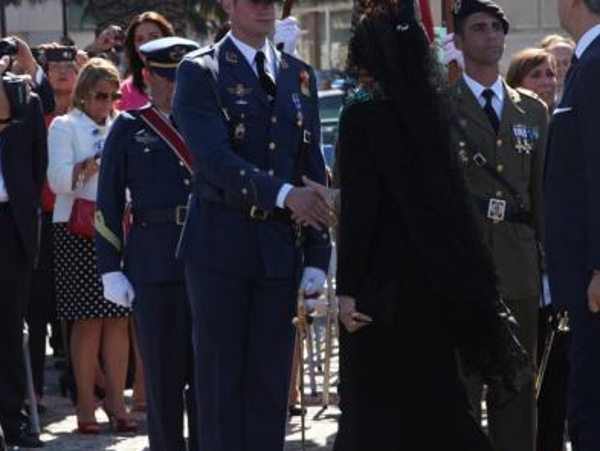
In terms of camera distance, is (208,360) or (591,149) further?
(208,360)

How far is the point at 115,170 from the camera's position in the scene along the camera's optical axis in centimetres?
888

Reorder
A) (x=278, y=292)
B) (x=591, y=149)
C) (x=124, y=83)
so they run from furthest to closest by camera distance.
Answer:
(x=124, y=83) > (x=278, y=292) > (x=591, y=149)

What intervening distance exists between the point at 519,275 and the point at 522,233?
198 mm

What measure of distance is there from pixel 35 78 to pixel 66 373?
11.4ft

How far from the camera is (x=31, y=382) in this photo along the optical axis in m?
10.4

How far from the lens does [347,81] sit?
7189 mm

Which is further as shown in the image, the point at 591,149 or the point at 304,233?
the point at 304,233

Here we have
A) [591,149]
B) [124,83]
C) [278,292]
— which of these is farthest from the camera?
[124,83]

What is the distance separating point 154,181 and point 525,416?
6.86ft

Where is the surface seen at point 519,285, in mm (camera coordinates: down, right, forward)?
(253, 934, 7984)

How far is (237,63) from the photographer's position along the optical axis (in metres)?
7.77

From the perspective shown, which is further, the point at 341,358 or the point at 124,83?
the point at 124,83

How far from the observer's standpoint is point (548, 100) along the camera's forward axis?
31.1ft

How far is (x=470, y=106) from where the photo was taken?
8.02 m

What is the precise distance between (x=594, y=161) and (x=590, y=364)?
0.72 meters

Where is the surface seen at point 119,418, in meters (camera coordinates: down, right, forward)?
(1.09, -1.02, 10.62)

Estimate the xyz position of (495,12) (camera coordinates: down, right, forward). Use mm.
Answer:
(-917, 844, 8082)

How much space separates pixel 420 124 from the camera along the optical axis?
22.8 ft

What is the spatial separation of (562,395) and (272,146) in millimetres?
2243

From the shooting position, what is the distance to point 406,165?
6920mm

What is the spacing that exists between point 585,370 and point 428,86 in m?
1.21

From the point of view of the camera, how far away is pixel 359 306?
6953mm
